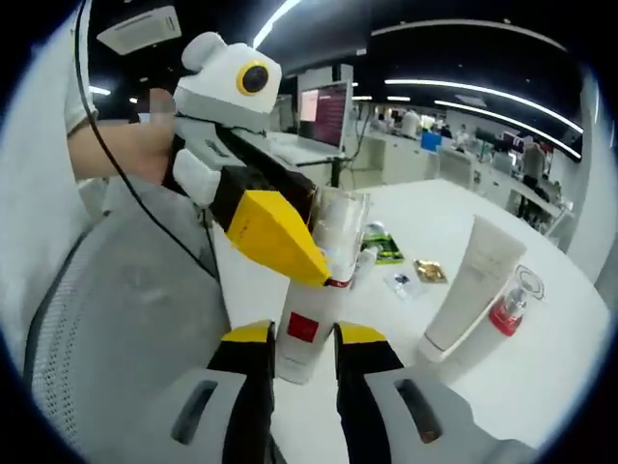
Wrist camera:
Guess how far the surface at 377,90 is from the lens.
=> 3885 millimeters.
Guess how far the white bottle located at 308,333 is from the lens.
=> 96 millimeters.
Guess how far the surface at 300,326 is from the lens.
=> 96 millimeters.
Guess how far the surface at 251,187 is from the lens.
=> 87 millimeters.
Guess how far the surface at 458,286 is from the lens.
=> 157 millimeters.
